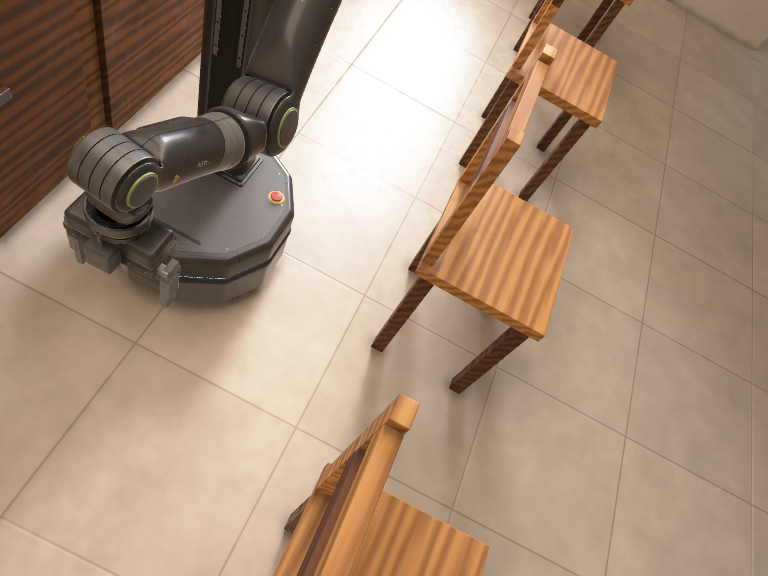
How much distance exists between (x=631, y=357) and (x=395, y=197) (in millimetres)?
1052

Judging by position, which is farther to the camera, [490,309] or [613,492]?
[613,492]

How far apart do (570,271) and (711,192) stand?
3.637 ft

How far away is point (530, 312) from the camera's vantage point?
1483 millimetres

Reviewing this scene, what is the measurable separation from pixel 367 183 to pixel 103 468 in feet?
4.18

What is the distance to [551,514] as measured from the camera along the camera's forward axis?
69.04 inches

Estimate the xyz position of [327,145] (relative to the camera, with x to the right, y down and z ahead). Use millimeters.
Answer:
(-213, -536, 2206)

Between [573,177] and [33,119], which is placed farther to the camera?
[573,177]

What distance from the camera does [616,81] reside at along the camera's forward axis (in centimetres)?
307.7

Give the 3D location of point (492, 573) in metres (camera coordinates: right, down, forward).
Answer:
(0.298, 0.785, 1.612)

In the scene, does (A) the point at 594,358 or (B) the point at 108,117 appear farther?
(A) the point at 594,358

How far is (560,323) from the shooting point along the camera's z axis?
213.4 cm

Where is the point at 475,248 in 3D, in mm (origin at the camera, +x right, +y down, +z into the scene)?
(239, -103, 1532)

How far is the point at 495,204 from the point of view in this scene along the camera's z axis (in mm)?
1637

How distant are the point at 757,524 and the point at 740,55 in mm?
3009

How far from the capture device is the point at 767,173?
309.8 centimetres

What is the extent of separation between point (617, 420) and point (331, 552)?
5.230 feet

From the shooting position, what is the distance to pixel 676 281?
8.029 ft

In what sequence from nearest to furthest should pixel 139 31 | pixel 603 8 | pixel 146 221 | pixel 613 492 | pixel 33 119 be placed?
pixel 146 221 < pixel 33 119 < pixel 139 31 < pixel 613 492 < pixel 603 8

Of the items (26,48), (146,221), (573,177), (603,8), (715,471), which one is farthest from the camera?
(603,8)

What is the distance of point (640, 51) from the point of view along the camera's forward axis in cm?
331.6

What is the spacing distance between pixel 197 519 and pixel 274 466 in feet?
0.74

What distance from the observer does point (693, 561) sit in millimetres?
1825
